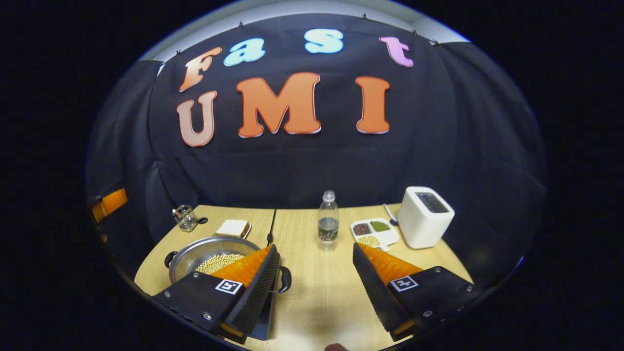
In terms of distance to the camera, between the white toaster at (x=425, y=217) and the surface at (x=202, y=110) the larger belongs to the surface at (x=202, y=110).
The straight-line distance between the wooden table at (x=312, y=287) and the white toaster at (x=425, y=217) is 367 mm.
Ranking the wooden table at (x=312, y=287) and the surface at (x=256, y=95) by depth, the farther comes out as the surface at (x=256, y=95).
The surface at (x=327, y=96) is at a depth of 541 mm.
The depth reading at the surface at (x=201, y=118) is 534 mm.
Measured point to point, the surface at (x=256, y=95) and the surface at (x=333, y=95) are 314 mm apart.
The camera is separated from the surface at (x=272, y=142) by 602 mm.
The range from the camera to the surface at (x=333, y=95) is 539 mm.
